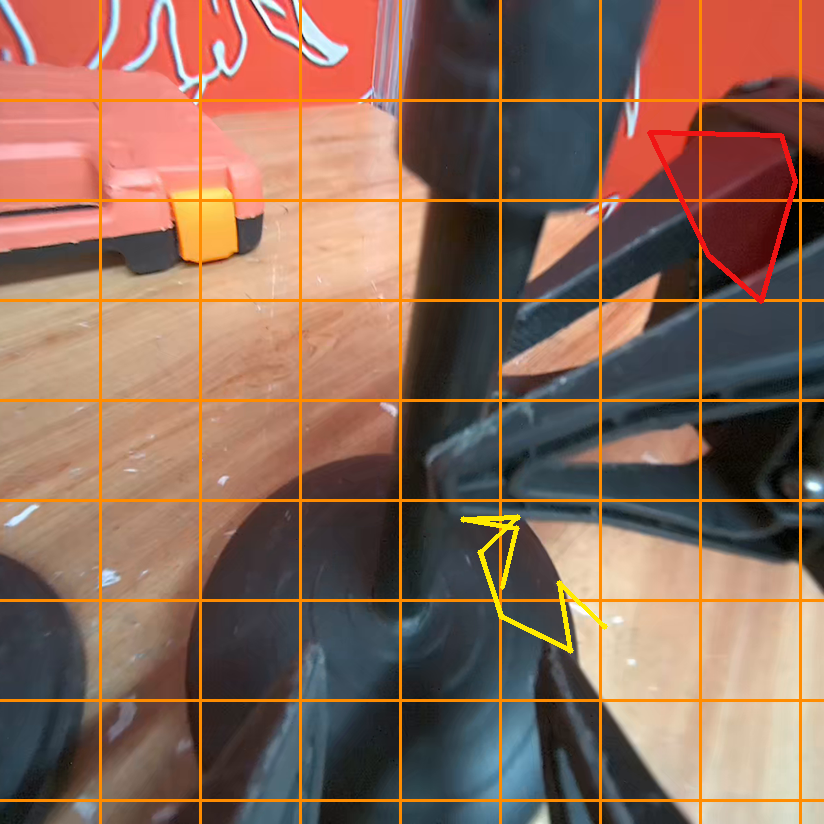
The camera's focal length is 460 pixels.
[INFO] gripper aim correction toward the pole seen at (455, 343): 4 millimeters right, 64 millimeters up
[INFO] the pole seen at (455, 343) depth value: 69 millimeters
